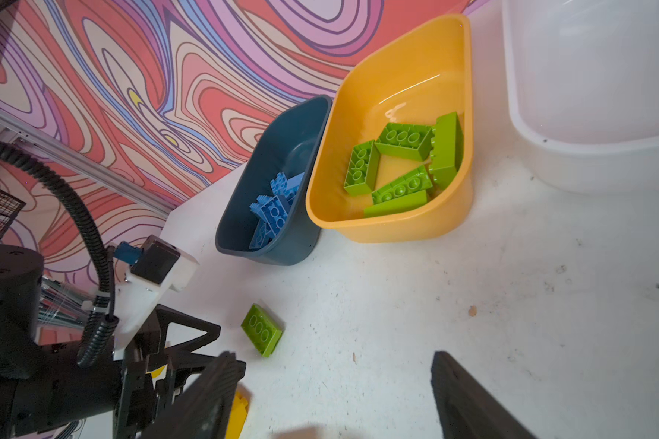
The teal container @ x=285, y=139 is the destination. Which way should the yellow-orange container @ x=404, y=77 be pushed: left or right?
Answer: left
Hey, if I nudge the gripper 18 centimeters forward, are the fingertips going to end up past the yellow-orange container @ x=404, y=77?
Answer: no
